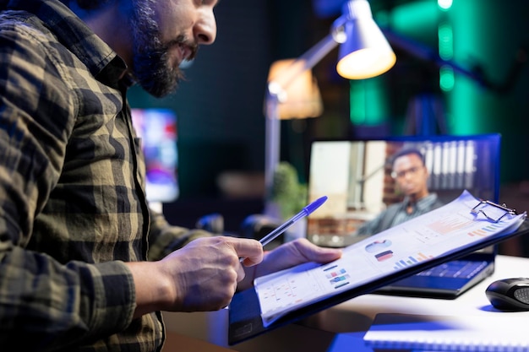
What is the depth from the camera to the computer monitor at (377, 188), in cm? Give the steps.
Edges: (308, 193), (500, 186)
Actual span parallel to the image plane ≈ 37.0 cm
Apparent span = sqrt((500 - 308)^2 + (193 - 186)^2) = 192 px
Focal length ≈ 520 px
Distance = focal length * actual span / apparent span = 520 * 37.0 / 192 = 100.2 cm
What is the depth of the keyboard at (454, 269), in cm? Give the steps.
Edges: (416, 275), (493, 263)
Actual span parallel to the image plane ≈ 13.3 cm
Apparent span = sqrt((493 - 416)^2 + (275 - 263)^2) = 78 px
Distance = focal length * actual span / apparent span = 520 * 13.3 / 78 = 88.7 cm
